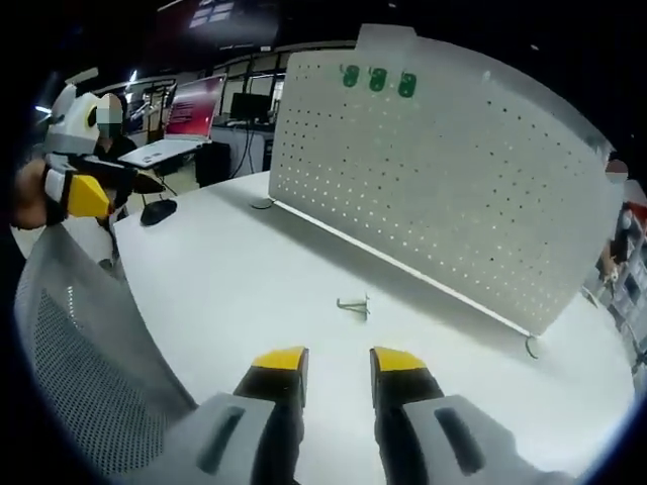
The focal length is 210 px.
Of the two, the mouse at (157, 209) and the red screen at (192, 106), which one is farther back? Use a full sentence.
For the mouse at (157, 209) versus the red screen at (192, 106), the deeper object is the red screen.
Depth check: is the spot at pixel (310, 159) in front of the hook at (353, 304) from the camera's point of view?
No
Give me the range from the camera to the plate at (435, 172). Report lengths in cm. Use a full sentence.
The distance between the lens and the plate at (435, 172) is 29.3 centimetres.
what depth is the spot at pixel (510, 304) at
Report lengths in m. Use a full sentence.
Along the camera's viewing axis, the spot at pixel (510, 304) is 0.293 metres out.
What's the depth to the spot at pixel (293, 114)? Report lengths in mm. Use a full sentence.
From where the picture was taken, the spot at pixel (293, 114) is about 377 millimetres away.
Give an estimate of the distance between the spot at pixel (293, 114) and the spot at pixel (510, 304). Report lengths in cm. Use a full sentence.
In the real scene, the spot at pixel (293, 114) and the spot at pixel (510, 304) are separated by 57.2 centimetres, point to point.
